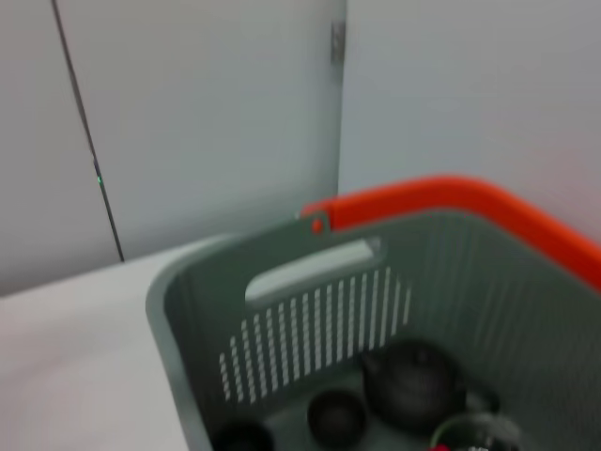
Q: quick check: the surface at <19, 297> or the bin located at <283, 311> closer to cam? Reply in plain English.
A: The bin located at <283, 311>, it seems.
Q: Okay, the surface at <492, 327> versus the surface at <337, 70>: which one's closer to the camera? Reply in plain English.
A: The surface at <492, 327> is the nearer one.
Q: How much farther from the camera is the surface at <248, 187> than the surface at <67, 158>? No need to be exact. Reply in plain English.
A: Something like 5 in.
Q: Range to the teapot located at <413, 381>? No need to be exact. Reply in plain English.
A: 17 in or so.
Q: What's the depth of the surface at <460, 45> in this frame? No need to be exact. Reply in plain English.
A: 18 in.
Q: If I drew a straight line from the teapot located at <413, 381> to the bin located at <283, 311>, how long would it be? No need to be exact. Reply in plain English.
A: 5 in or so.
